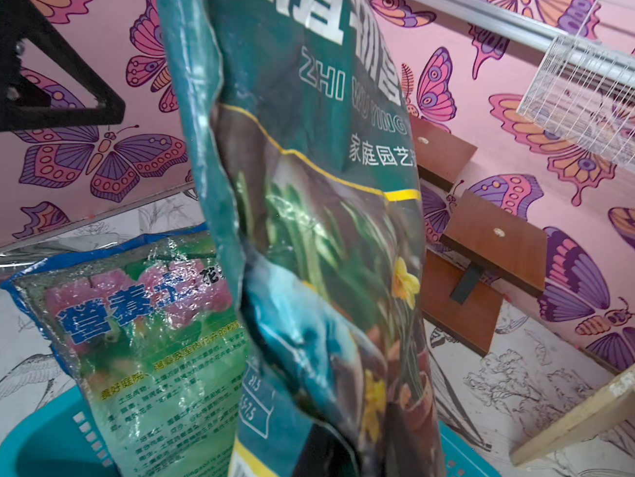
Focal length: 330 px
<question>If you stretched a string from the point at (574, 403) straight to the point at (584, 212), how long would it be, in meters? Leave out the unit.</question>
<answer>0.287</answer>
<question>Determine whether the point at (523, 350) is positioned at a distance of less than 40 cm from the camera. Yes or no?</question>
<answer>No</answer>
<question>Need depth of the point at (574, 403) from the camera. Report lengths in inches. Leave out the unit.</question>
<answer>18.3</answer>
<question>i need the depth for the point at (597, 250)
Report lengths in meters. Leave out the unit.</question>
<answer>0.501</answer>
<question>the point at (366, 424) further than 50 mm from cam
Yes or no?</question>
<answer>Yes</answer>
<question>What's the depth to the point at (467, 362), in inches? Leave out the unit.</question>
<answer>19.3</answer>
